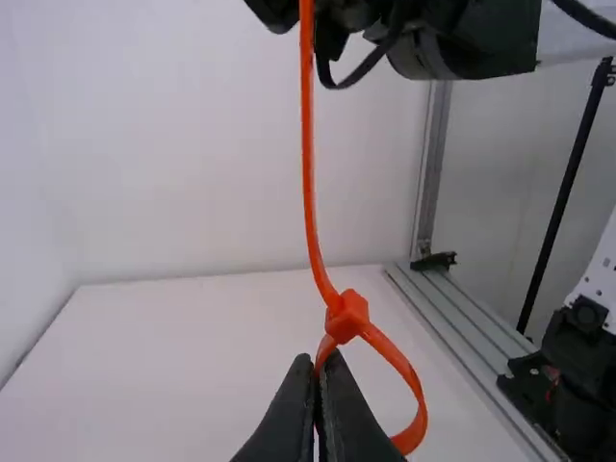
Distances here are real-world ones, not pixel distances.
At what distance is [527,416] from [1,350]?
0.741 meters

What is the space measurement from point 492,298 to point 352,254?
0.473 m

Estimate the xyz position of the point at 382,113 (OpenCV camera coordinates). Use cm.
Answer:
(14.3, -26.3, 81.0)

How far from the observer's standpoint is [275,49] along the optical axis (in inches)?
28.45

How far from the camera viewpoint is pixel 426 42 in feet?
0.671

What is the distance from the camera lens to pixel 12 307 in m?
0.592

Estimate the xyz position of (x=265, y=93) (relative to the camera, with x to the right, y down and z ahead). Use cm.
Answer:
(-10.2, -28.1, 74.9)

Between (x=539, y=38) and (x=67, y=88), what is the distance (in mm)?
759

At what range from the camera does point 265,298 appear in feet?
2.534

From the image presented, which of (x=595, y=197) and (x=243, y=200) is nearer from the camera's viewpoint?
(x=243, y=200)

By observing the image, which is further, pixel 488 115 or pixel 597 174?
pixel 597 174

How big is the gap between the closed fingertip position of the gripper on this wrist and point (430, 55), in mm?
187

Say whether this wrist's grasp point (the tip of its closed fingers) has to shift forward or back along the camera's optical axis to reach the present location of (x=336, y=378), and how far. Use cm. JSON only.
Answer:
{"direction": "back", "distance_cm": 1.9}

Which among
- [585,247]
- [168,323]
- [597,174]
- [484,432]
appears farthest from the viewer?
[585,247]

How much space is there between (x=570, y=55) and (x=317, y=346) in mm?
528

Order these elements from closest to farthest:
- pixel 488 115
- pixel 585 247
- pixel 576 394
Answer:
pixel 576 394, pixel 488 115, pixel 585 247

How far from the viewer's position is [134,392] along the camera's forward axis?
52.6 centimetres

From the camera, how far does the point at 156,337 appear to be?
2.112 feet

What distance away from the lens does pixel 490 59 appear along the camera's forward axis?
0.667 feet

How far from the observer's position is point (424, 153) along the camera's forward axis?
32.60 inches

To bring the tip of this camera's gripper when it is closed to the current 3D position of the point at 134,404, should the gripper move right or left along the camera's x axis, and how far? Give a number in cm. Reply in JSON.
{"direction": "left", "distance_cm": 24.8}

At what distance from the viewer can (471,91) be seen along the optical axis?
82.7 centimetres

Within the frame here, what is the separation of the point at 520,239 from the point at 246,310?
2.530 ft

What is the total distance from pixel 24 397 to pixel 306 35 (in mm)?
626

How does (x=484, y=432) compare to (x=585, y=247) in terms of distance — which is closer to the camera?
(x=484, y=432)

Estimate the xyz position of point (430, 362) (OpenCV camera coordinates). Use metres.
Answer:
(0.183, 0.205, 0.599)

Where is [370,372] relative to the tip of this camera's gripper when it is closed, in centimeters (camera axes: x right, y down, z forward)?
(8.2, 17.8, 48.0)
